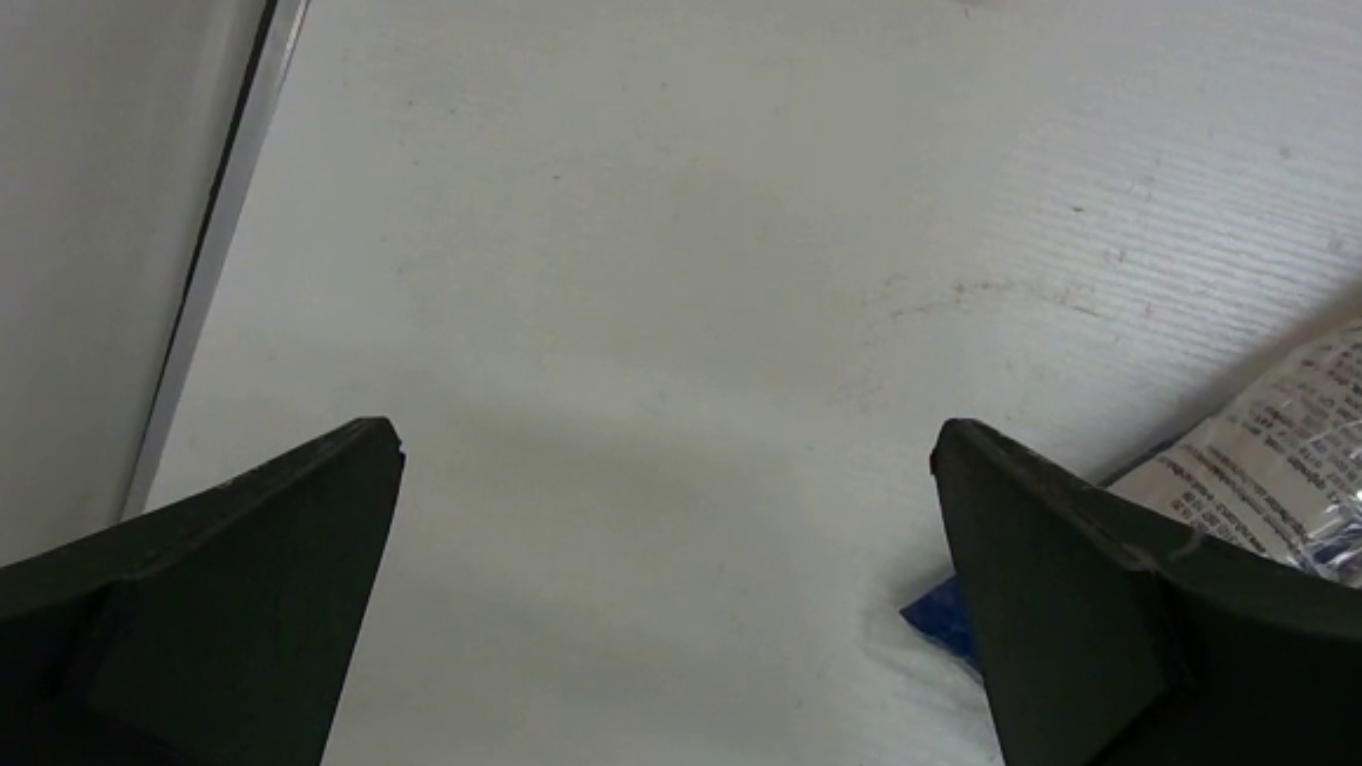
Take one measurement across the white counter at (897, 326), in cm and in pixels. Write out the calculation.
Real span ≈ 28.8 cm
Edges: (205, 326), (1295, 326)
Span in pixels = 1295 - 205 = 1090 px
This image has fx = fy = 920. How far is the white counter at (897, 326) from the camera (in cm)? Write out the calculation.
Distance = focal length * real span / span in pixels = 920 * 28.8 / 1090 = 24.3 cm
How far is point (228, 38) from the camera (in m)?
0.305
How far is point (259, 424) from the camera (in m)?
0.257
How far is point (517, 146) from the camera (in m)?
0.249
